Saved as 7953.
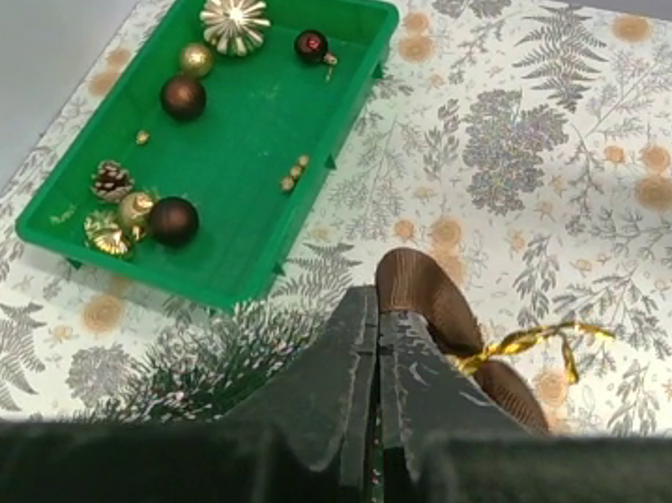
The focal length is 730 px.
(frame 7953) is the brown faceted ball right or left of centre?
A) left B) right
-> A) left
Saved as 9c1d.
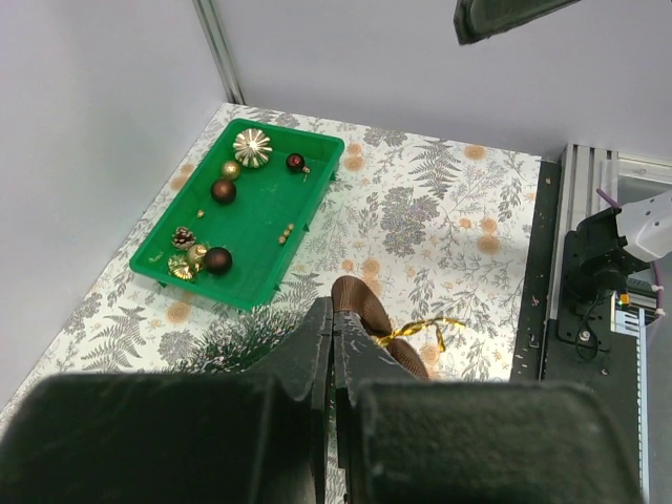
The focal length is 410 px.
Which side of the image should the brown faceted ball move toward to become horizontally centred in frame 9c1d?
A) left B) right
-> B) right
